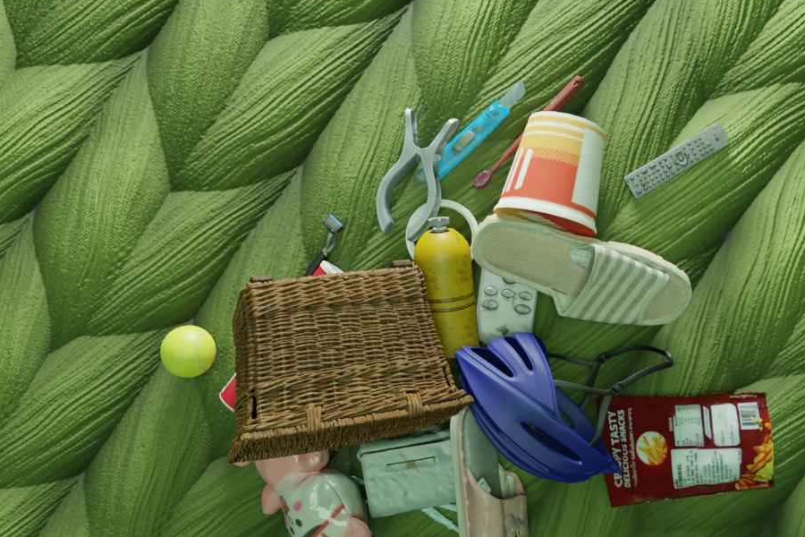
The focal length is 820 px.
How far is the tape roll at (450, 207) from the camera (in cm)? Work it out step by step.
Edge pixels: (405, 243), (474, 216)
Real size parallel to the image plane ~ 9.4 cm
Size in pixels = sqrt((474 - 405)**2 + (243 - 216)**2) = 74 px
Depth = focal length * real size / size in pixels = 820 * 9.4 / 74 = 104.2 cm
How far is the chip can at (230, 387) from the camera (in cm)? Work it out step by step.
Edge pixels: (333, 264), (223, 404)
Real size parallel to the image plane ~ 22.5 cm
Size in pixels = sqrt((333 - 223)**2 + (404 - 264)**2) = 178 px
Depth = focal length * real size / size in pixels = 820 * 22.5 / 178 = 103.7 cm
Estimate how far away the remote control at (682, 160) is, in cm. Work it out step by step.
Edge pixels: (629, 189), (726, 131)
Real size parallel to the image plane ~ 14.1 cm
Size in pixels = sqrt((726 - 629)**2 + (189 - 131)**2) = 113 px
Depth = focal length * real size / size in pixels = 820 * 14.1 / 113 = 102.3 cm
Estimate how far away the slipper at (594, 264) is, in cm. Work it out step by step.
Edge pixels: (471, 251), (689, 302)
Real size parallel to the image plane ~ 26.8 cm
Size in pixels = sqrt((689 - 471)**2 + (302 - 251)**2) = 224 px
Depth = focal length * real size / size in pixels = 820 * 26.8 / 224 = 98.1 cm
